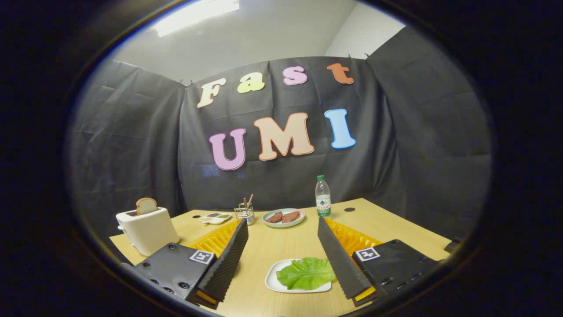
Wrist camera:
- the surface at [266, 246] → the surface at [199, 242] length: 41.4 centimeters.
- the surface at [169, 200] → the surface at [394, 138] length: 181.3 centimeters.
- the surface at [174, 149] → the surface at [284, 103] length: 102.8 centimeters.
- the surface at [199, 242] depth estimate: 8.2 centimeters.
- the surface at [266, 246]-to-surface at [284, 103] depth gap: 57.7 centimeters.
